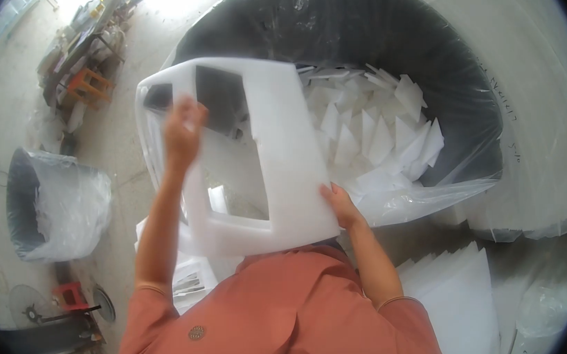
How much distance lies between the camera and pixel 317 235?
45.5cm

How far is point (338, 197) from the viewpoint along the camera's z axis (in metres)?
0.475

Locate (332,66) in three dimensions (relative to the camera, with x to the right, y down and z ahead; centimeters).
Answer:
(26.4, -59.0, 100.9)

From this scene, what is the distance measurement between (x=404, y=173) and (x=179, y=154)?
0.882 m

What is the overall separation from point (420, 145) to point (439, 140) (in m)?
0.093

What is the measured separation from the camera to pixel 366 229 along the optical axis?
449mm

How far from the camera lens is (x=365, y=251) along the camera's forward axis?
1.420 feet

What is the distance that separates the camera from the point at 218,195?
4.262ft

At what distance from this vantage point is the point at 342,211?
465 millimetres

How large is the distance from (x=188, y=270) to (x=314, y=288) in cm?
90.5

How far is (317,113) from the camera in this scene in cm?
89.9

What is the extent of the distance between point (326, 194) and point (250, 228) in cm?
18.3

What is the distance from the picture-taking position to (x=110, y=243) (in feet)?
4.638

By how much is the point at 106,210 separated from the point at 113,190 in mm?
210

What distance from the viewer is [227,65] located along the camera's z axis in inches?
20.07

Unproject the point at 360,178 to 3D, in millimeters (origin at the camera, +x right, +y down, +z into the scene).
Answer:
(311, 8, 823)

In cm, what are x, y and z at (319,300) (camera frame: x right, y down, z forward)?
(4.8, 16.6, 24.7)
